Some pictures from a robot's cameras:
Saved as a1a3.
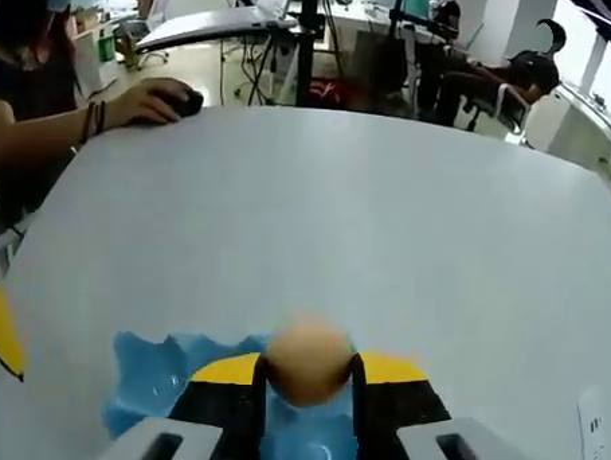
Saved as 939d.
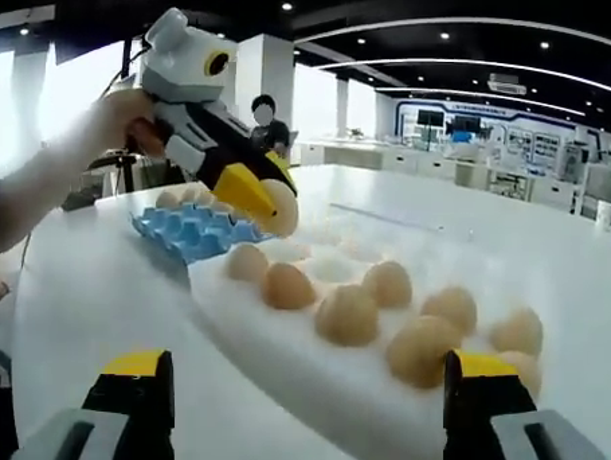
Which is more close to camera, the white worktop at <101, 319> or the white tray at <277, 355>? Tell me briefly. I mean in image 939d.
The white tray, by the look of it.
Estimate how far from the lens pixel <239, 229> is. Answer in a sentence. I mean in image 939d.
Pixel <239, 229> sits about 33.9 centimetres away.
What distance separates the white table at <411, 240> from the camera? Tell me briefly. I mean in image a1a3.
Maybe 25.6 centimetres.
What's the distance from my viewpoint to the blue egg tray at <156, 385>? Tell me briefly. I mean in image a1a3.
Looks like 13.4 centimetres.
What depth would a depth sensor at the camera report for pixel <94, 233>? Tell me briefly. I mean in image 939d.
39.3 centimetres, roughly.
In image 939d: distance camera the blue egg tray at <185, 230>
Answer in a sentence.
It's roughly 32.9 centimetres from the lens.
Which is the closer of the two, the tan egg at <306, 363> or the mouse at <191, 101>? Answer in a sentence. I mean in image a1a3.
That would be the tan egg.
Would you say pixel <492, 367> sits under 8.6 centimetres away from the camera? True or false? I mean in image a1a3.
False.
